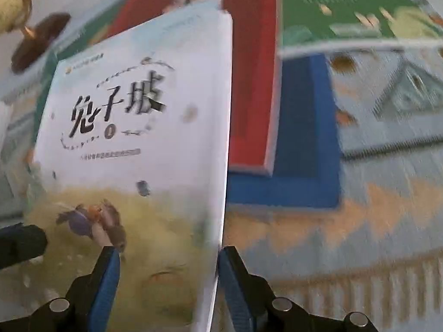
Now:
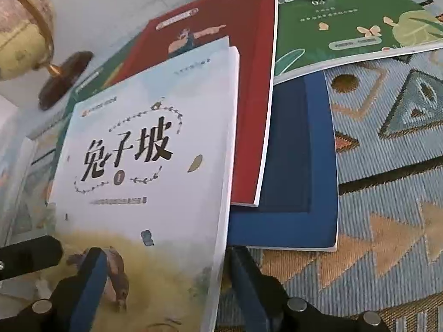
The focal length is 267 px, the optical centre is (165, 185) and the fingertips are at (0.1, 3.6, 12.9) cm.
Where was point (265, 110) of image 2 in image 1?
[270, 81]
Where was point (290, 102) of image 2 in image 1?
[295, 76]
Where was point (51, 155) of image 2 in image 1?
[30, 118]
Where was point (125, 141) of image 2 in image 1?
[115, 95]
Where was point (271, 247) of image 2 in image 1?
[278, 207]
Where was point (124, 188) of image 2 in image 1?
[116, 141]
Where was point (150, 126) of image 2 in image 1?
[141, 79]
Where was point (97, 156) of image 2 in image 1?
[85, 112]
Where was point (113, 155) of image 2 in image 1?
[102, 110]
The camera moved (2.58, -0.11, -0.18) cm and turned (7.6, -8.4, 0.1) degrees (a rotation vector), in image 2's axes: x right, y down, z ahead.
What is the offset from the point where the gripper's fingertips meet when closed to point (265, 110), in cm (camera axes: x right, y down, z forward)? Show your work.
Match in image 1: (270, 81)
Lens distortion: too large to triangulate
Depth ≈ 12.4 cm
Right of the camera ≈ 5.0 cm
Down from the camera ≈ -3.8 cm
Offset = (right, down, depth) − fingertips = (5.0, -3.8, 12.4) − (0.1, 3.6, 12.9) = (4.9, -7.4, -0.5) cm
Between the fingers? no
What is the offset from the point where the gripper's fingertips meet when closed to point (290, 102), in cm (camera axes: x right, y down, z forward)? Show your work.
Match in image 1: (295, 76)
Lens distortion: too large to triangulate
Depth ≈ 13.1 cm
Right of the camera ≈ 6.9 cm
Down from the camera ≈ -4.6 cm
Offset = (right, down, depth) − fingertips = (6.9, -4.6, 13.1) − (0.1, 3.6, 12.9) = (6.8, -8.2, 0.2) cm
Between the fingers? no
